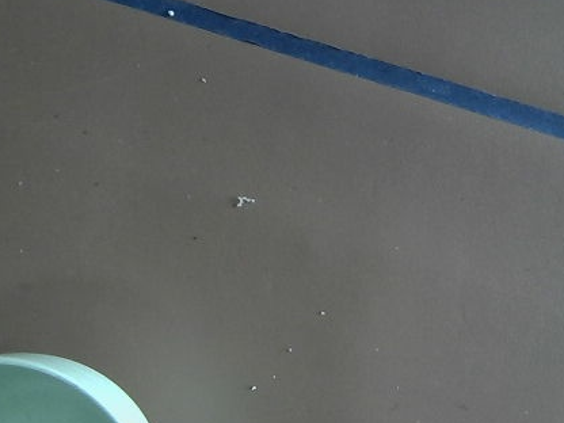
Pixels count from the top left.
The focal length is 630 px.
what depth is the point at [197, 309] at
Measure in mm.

I'd say 311 mm.

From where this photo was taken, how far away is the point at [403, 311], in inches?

Maybe 11.6 in.

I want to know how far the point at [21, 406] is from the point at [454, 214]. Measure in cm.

Close to 23.2 cm.

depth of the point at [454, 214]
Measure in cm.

It's about 28.8 cm away.

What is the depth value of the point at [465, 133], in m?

I'd estimate 0.285 m.

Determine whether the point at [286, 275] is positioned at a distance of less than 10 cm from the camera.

no

